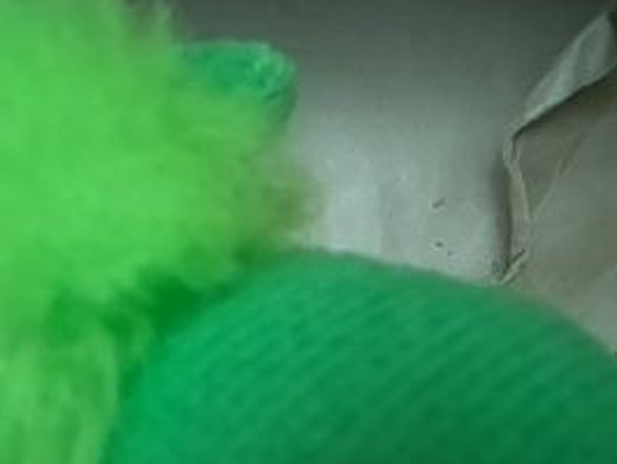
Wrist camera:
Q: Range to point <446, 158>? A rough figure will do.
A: The z-distance from the camera to point <446, 158> is 17 centimeters.
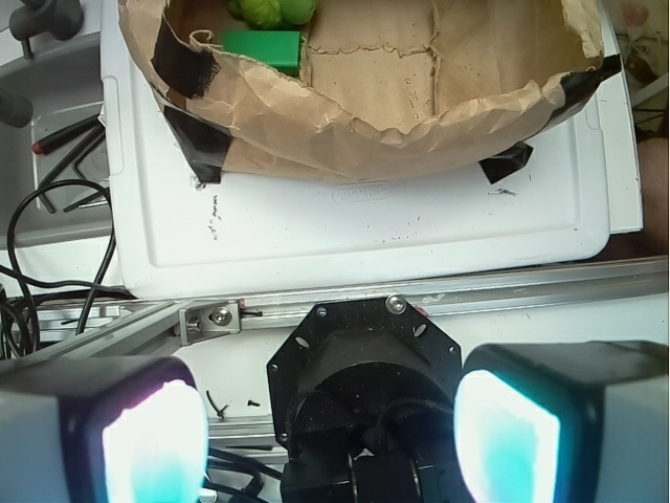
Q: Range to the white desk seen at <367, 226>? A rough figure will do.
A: The z-distance from the camera to the white desk seen at <367, 226> is 28 centimeters.
